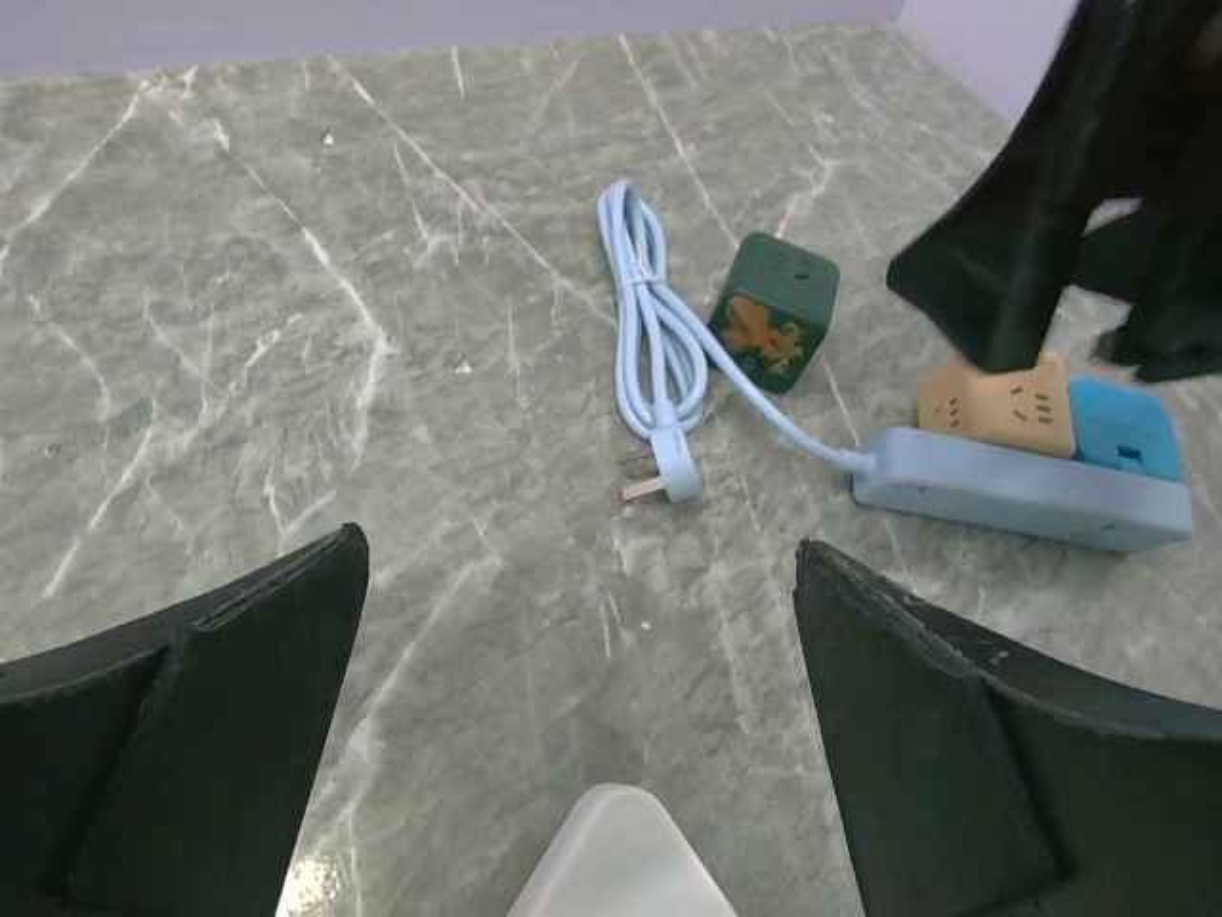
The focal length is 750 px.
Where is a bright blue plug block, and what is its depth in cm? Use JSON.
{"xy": [1129, 432], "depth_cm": 39.5}
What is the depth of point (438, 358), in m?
0.379
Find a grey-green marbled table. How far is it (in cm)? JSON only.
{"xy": [287, 287], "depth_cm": 38.4}
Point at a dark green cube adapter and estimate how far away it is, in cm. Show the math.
Location: (774, 318)
Endpoints: (721, 292), (824, 337)
Size in pixels = sqrt((824 - 721)^2 + (337 - 292)^2) = 112 px
Actual size ≈ 5.7 cm
Distance from the camera = focal length * actual size / size in pixels = 750 * 5.7 / 112 = 38.2 cm
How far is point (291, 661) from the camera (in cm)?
11.5
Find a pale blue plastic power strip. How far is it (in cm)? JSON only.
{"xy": [1022, 491], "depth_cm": 35.7}
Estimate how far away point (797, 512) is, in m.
0.374
